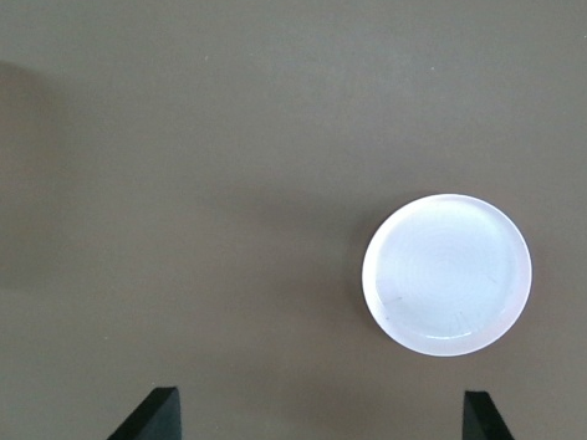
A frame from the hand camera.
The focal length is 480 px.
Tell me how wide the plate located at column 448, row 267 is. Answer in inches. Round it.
7 in wide.
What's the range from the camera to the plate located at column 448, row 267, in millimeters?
The camera is 540 mm from the plate located at column 448, row 267.
